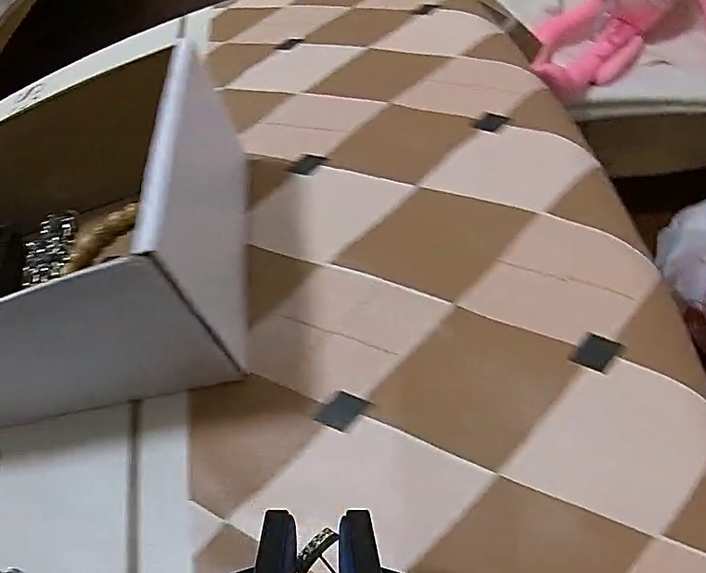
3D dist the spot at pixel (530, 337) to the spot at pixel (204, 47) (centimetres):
28.8
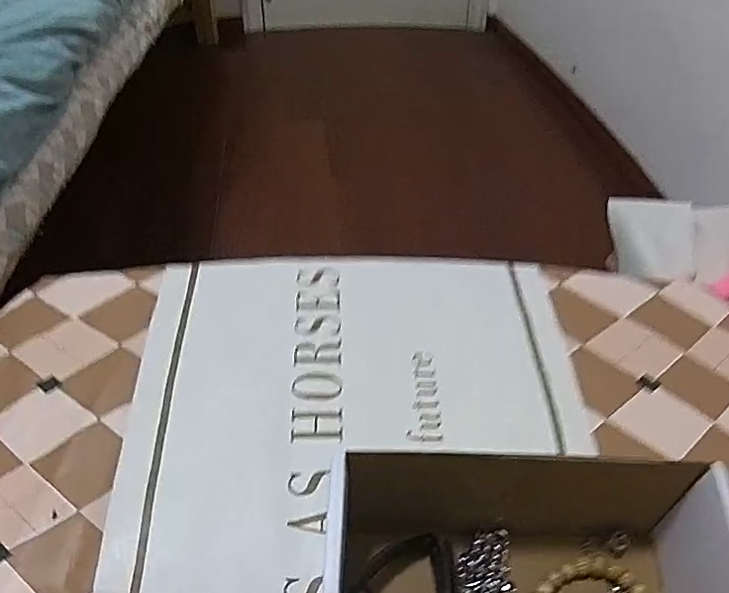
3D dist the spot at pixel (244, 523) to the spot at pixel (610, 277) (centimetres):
32.3
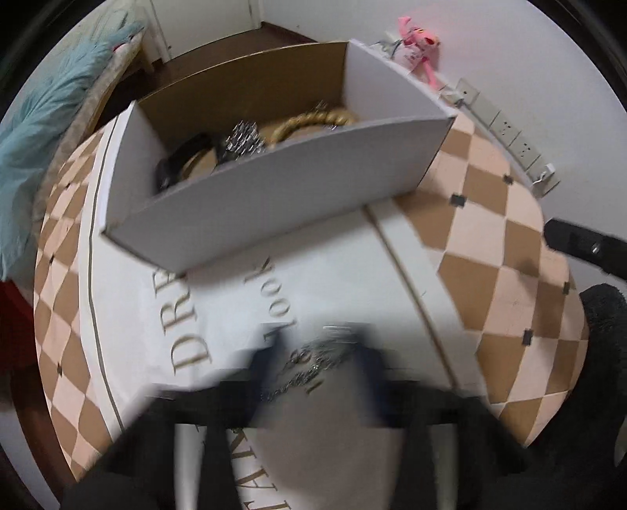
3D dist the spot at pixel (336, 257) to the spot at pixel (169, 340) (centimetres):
11.6
